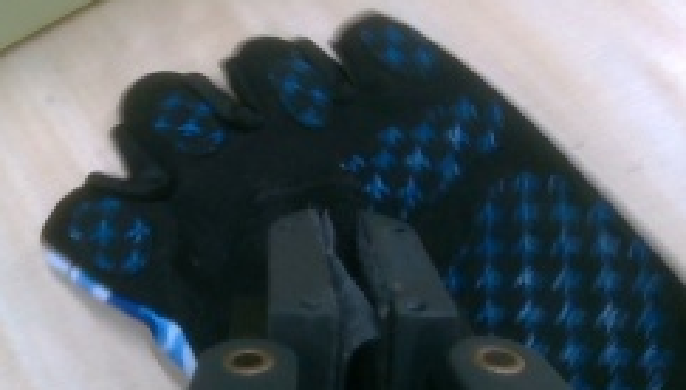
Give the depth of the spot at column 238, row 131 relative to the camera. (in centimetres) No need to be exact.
12 centimetres
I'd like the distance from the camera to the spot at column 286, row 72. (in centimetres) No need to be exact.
13 centimetres
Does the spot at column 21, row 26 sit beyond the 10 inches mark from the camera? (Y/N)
N
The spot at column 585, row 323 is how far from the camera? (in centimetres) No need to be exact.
9 centimetres
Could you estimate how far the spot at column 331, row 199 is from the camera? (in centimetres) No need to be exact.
11 centimetres
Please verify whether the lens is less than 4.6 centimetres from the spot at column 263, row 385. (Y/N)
N
